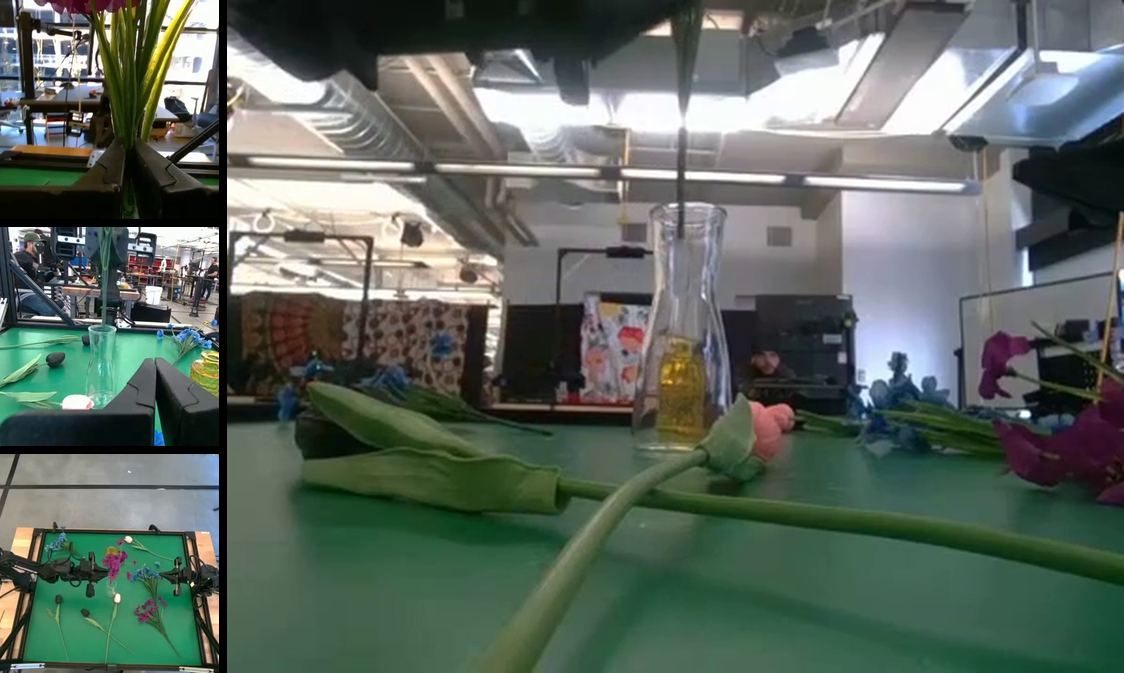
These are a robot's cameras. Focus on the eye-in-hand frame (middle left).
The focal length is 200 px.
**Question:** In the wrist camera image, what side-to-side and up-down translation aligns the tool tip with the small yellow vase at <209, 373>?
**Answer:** 129 millimeters right, 132 millimeters down

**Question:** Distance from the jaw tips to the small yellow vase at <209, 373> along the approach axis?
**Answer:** About 209 millimeters

